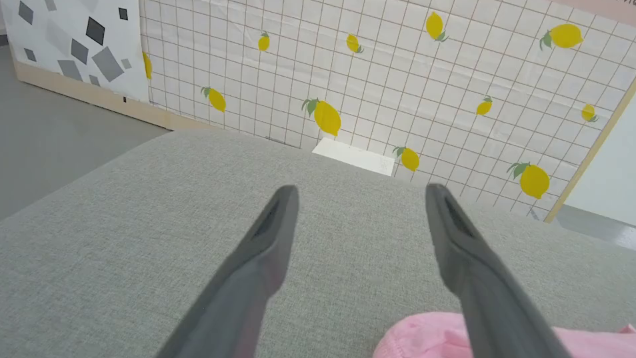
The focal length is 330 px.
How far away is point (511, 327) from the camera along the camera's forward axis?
0.216 ft

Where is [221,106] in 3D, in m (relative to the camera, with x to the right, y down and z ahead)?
(-0.293, -0.223, 1.018)

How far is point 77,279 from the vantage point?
23.5 centimetres

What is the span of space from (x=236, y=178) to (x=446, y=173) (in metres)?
0.71

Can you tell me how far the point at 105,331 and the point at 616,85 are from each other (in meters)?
0.98

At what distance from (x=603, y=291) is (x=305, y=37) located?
2.595 feet

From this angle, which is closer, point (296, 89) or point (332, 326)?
point (332, 326)

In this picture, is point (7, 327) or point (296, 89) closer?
point (7, 327)

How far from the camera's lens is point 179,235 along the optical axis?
11.00 inches

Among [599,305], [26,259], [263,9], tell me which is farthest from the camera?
[263,9]

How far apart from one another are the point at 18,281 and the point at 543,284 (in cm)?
41.1

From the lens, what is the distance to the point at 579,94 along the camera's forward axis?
2.309 feet

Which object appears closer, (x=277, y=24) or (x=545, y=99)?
(x=545, y=99)

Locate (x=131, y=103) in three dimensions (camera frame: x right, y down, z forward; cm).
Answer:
(-61.2, -25.0, 111.8)

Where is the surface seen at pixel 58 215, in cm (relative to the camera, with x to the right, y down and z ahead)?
(-21.6, 3.0, 28.7)

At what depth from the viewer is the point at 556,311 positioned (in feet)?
0.84

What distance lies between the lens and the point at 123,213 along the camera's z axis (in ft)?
0.97

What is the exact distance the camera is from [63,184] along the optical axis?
2.838ft

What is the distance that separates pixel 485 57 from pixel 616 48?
0.28 meters

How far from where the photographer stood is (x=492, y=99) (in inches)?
30.40

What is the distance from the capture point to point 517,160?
32.39 inches

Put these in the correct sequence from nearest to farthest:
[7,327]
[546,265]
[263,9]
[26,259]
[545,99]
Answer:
[7,327] < [26,259] < [546,265] < [545,99] < [263,9]

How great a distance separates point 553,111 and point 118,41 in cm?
121.8
